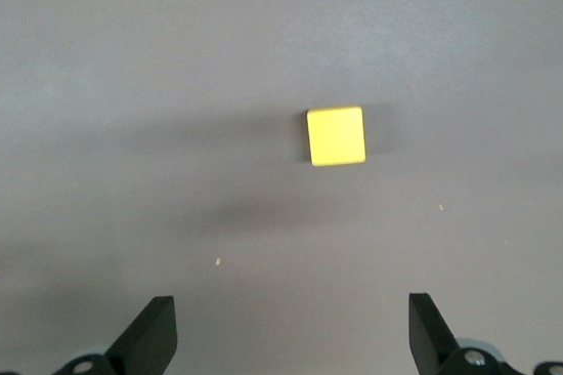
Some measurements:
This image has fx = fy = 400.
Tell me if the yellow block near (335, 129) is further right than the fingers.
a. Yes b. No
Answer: a. Yes
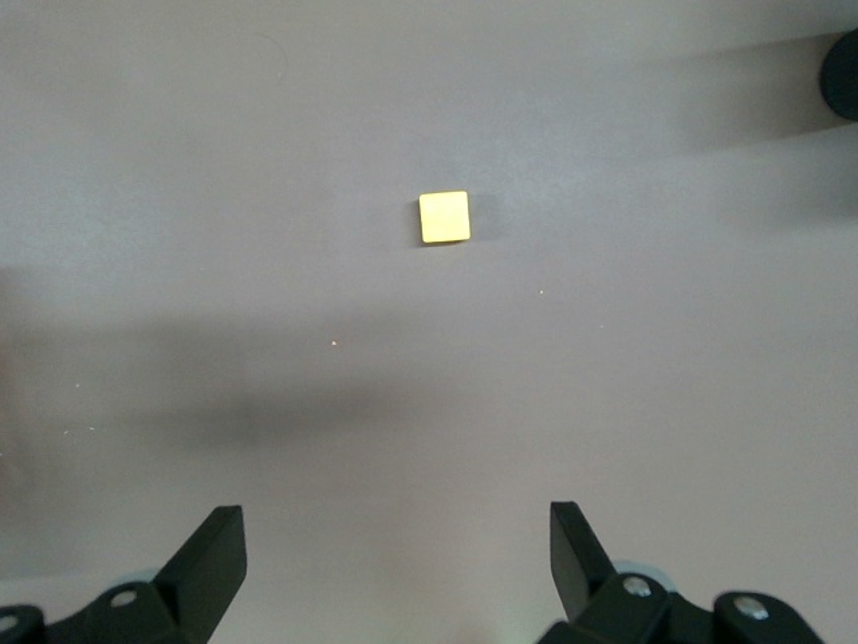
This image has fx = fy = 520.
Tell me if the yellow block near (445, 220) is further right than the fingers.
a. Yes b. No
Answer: a. Yes
